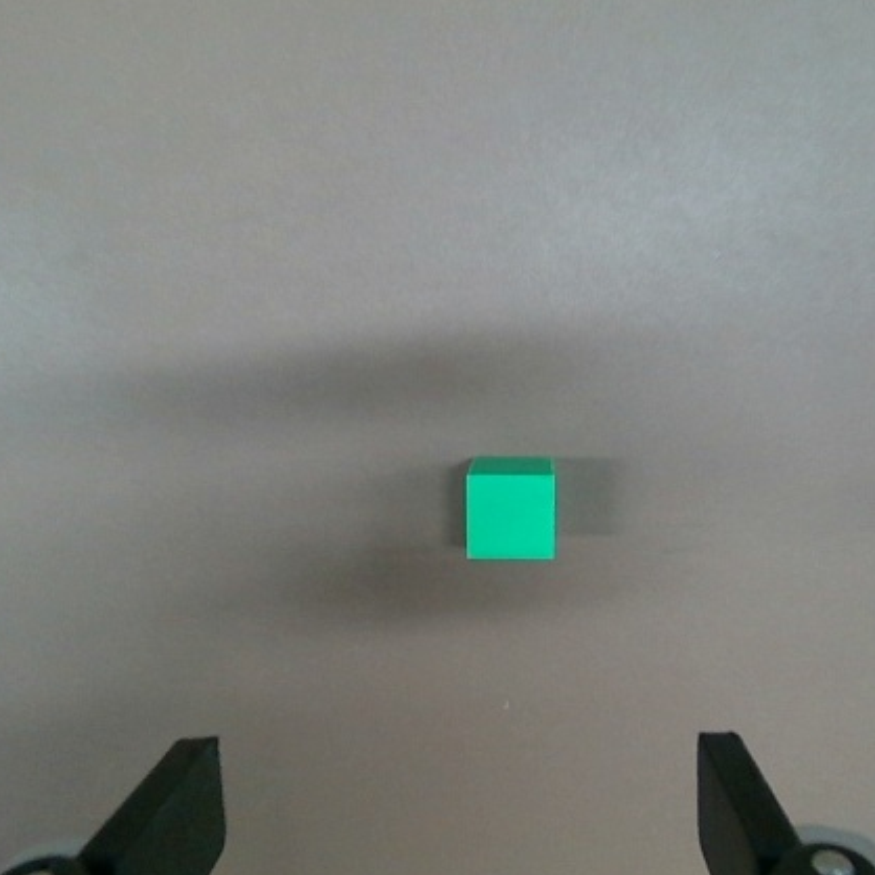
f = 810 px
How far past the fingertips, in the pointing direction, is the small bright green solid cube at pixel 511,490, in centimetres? Around 16.5 centimetres forward.
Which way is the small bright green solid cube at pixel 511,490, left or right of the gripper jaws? Confirmed: right.
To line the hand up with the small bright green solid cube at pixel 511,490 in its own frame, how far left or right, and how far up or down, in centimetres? You'd move 1.1 centimetres right and 2.6 centimetres up.
